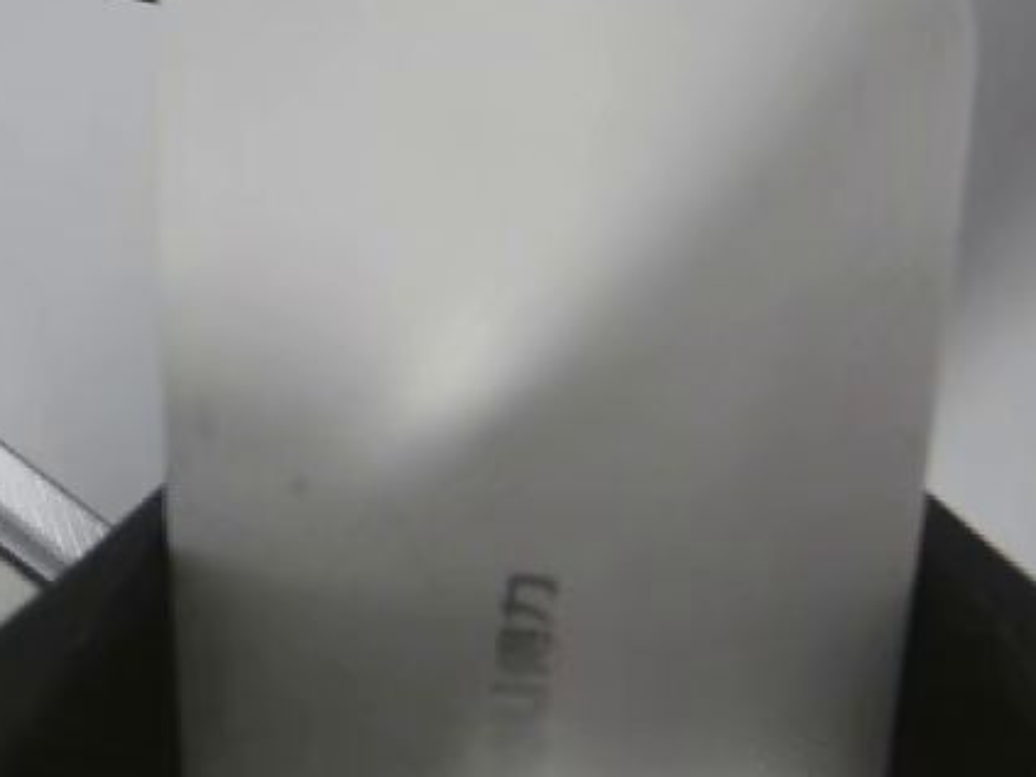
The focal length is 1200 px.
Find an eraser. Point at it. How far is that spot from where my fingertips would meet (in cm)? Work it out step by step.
Where the fingertips would meet: at (528, 552), depth ≈ 12.1 cm
Eraser: at (559, 373), depth ≈ 8.8 cm
Ahead = object depth - fingertip depth = 8.8 - 12.1 = -3.3 cm
Right of the fingertips ≈ 0.3 cm
Down from the fingertips ≈ -2.0 cm
Straight-line distance = √(ahead² + right² + down²) = √((-3.3)² + 0.3² + (-2.0)²) = 3.9 cm
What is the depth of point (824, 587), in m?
0.095
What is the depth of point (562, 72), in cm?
8.5
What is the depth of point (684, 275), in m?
0.087
